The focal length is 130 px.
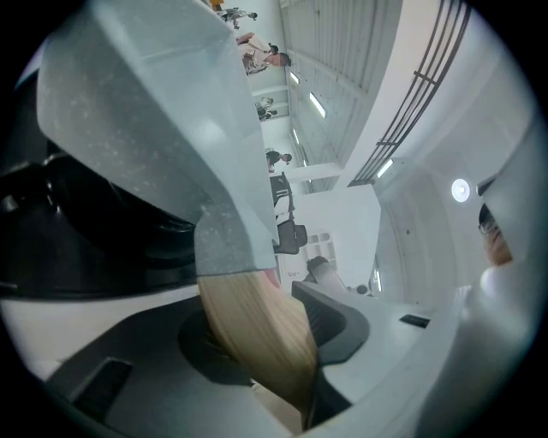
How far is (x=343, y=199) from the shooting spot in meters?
3.230

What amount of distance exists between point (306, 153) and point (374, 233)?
3.598m

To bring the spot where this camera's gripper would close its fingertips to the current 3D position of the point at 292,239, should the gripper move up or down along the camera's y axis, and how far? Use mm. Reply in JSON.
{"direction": "down", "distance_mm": 245}

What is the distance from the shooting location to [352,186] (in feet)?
11.168

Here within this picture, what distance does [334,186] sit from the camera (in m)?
3.182

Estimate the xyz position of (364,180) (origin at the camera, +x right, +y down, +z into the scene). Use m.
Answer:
(2.778, -1.166, 3.415)

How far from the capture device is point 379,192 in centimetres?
363.4

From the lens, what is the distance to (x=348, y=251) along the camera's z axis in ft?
9.152

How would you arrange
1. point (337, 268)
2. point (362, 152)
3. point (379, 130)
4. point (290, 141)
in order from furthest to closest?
point (290, 141) > point (337, 268) > point (362, 152) > point (379, 130)

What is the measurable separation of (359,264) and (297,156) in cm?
426.1

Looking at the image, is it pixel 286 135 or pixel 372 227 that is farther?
pixel 286 135

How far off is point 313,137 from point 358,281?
452.6 centimetres

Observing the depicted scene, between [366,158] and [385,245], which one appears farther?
[385,245]

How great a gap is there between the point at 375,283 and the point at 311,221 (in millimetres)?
3773

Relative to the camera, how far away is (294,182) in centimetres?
285.8

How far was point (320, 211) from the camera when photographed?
124.79 inches

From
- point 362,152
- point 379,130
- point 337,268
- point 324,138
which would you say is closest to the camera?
point 379,130

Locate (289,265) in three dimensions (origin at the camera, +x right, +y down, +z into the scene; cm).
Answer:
(35.9, 105.9, 279.5)

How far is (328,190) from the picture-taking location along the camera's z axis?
3.557 metres

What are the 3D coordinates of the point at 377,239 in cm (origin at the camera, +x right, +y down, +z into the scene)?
(269.4, 53.3, 282.7)

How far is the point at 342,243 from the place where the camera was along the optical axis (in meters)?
2.856

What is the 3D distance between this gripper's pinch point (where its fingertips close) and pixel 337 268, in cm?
316.6

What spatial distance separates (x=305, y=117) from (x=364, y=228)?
4227 mm

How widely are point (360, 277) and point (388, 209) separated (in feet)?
8.879

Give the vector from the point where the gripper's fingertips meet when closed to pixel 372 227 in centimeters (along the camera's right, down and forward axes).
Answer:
(260.6, 19.2, 281.2)

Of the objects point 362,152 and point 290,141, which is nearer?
point 362,152
